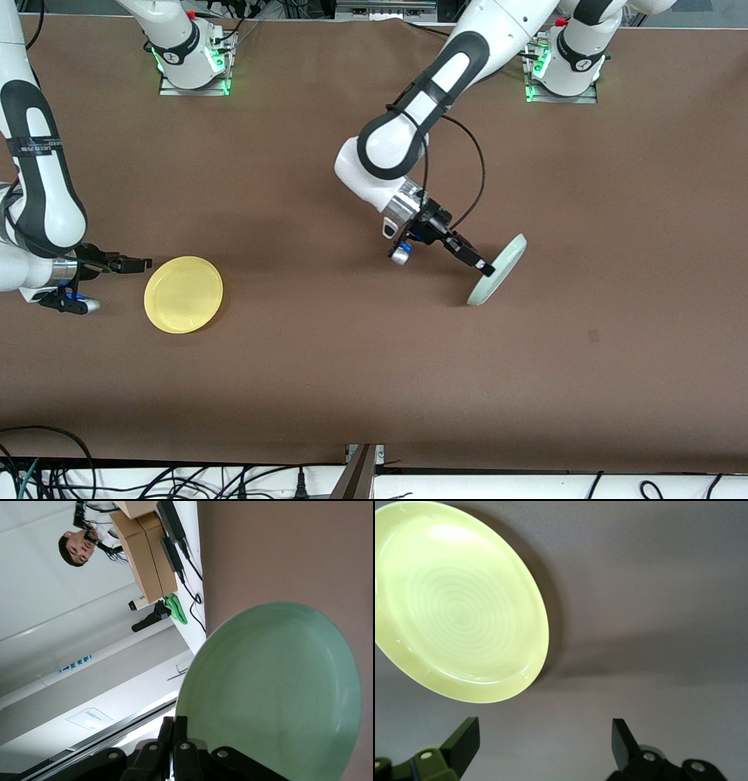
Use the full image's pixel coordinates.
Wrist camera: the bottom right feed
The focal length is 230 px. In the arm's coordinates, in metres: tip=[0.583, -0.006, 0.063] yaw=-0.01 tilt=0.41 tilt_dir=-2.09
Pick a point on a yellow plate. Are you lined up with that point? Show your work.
Yellow plate: at (456, 606)
Spot straight below the gripper: (563, 676)
Gap right in the image ~ -0.095 m
Gap up in the image ~ 0.067 m
Image right, in the arm's axes = (cos(yaw), sin(yaw)) = (cos(-0.01), sin(-0.01)) = (1.000, -0.010)
Image up, in the arm's axes = (-sin(yaw), cos(yaw)) = (0.010, 1.000)
Move = gap right * image right + gap up * image up = -0.095 * (1.000, -0.010) + 0.067 * (0.010, 1.000) = (-0.094, 0.068) m
Goal = tip + move = (0.583, -0.006) + (-0.094, 0.068) = (0.489, 0.062) m
Length of the move = sqrt((-0.094)**2 + 0.068**2) = 0.116 m
Lined up (within 0.02 m)? 0.116 >= 0.02, so no
